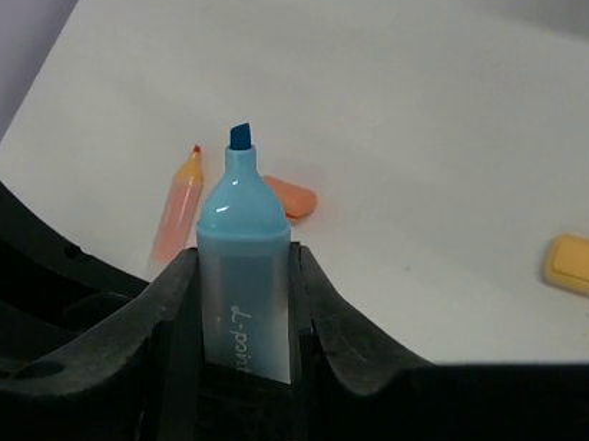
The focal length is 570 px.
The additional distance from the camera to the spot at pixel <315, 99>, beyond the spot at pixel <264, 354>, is 224 mm.
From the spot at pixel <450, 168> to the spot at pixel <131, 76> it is 296 mm.
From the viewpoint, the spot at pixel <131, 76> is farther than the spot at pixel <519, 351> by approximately 202 mm.
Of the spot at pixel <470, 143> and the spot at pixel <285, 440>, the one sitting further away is the spot at pixel <470, 143>.
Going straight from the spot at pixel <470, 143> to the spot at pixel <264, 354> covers 208 mm.
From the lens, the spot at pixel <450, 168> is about 314 mm away.
